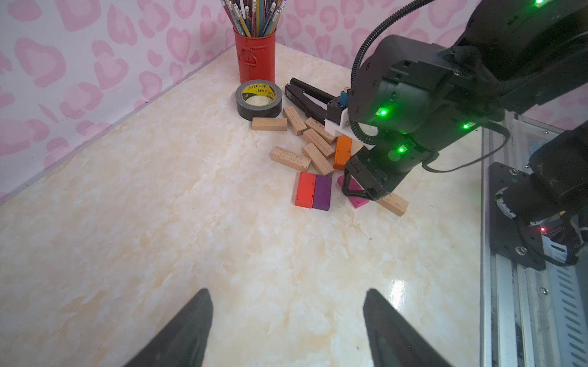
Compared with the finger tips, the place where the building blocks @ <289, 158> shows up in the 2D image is higher.
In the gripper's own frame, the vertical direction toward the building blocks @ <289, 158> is down.
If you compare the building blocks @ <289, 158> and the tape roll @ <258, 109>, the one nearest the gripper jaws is the building blocks.
